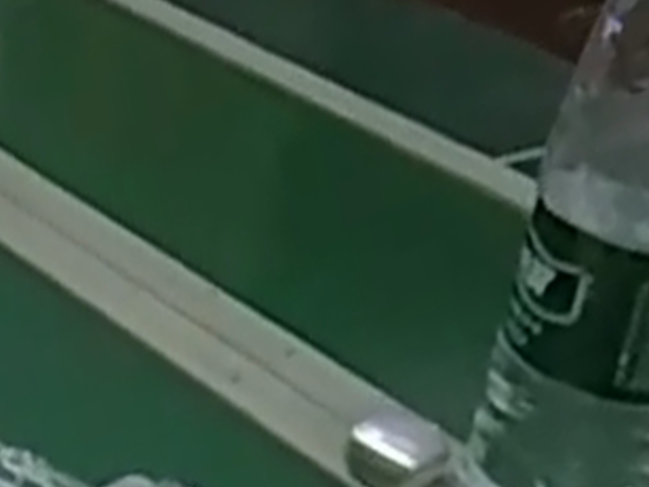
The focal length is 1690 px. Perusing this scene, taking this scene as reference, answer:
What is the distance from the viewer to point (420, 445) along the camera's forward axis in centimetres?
83.2

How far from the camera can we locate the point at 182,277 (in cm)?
100.7

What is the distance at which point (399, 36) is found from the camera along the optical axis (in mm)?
1724

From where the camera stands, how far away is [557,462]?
29.71 inches

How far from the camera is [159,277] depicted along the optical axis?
3.350 feet

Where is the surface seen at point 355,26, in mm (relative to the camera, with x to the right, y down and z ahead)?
(32, -229, 1789)

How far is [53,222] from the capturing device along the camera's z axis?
105.2 cm

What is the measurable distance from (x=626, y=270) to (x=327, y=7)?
1136 millimetres

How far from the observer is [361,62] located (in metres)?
1.75

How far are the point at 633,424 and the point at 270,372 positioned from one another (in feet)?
0.78

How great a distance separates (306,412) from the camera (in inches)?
33.91

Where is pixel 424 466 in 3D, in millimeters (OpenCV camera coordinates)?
(45, 104, 808)

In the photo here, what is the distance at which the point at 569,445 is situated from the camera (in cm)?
74.9

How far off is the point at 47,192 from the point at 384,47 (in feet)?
2.39

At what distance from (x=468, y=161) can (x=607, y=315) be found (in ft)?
2.14

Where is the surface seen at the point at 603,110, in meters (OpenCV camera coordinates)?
(0.118, -0.057, 0.745)
